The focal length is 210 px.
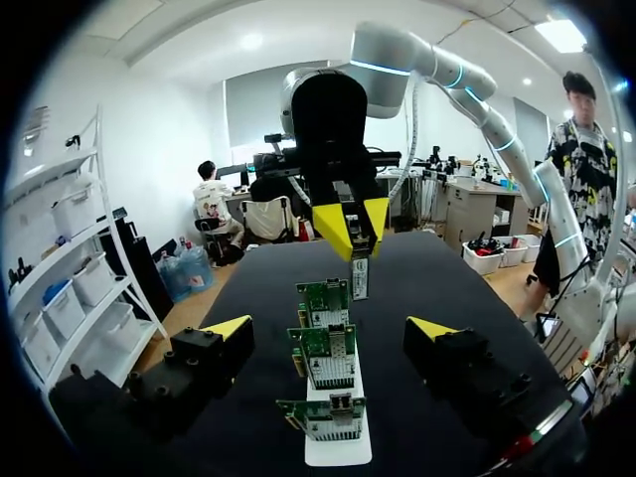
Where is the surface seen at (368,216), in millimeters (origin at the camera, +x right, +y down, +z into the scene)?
(33, -22, 170)

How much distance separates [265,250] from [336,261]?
0.859 ft

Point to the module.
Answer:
(360, 278)

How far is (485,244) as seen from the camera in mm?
1629

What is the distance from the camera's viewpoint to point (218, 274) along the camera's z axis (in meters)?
2.052

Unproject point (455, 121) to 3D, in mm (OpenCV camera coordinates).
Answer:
(1991, -1894, 2410)

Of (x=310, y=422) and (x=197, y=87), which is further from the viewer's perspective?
(x=197, y=87)

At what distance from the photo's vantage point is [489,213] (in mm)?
1609

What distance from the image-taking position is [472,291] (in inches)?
15.56

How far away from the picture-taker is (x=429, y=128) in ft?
8.319

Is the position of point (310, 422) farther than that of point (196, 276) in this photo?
No

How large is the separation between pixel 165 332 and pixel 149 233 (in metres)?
1.120

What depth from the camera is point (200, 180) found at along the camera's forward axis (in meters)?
2.573

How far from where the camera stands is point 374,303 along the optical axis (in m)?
0.421

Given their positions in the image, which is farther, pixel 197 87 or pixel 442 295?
pixel 197 87

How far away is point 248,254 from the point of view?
68.1 centimetres

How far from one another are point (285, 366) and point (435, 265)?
1.467 ft

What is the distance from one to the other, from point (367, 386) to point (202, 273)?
6.363 feet
